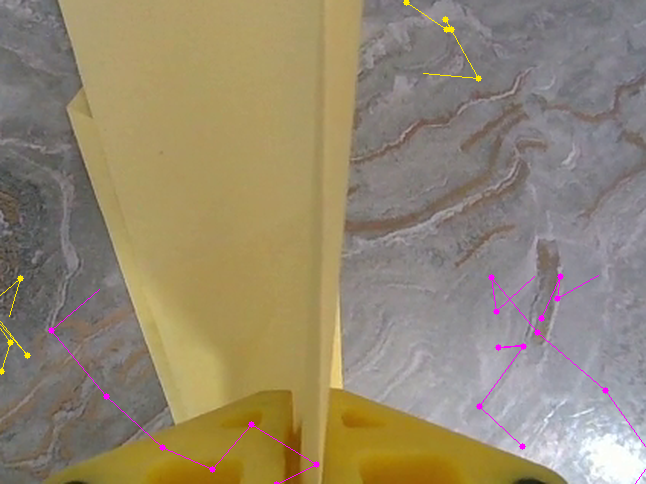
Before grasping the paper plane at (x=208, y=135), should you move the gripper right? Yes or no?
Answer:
No.
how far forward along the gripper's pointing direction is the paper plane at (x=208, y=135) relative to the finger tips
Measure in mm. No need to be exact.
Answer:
~51 mm.
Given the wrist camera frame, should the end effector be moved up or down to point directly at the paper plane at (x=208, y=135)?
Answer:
Up.
